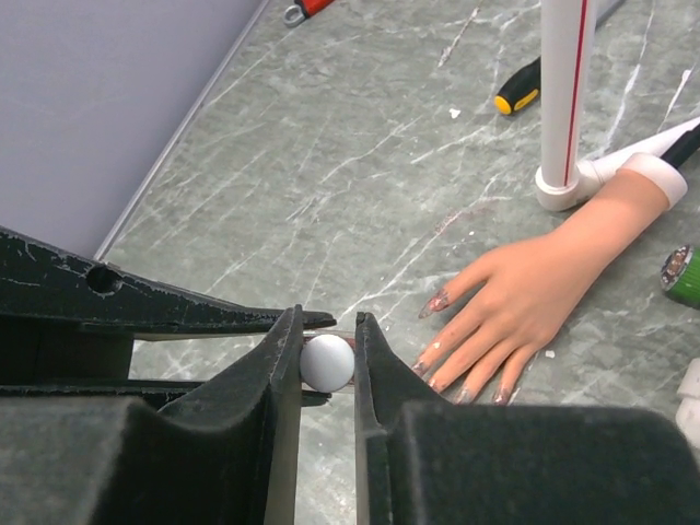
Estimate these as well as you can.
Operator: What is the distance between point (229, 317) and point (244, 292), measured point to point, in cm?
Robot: around 37.7 centimetres
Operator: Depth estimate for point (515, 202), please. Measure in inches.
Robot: around 17.4 inches
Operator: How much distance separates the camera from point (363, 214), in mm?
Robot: around 495 millimetres
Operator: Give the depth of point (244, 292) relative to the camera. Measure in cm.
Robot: around 51.9 centimetres
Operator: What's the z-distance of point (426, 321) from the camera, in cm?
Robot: around 43.8 centimetres
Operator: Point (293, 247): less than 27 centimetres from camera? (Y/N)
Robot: N
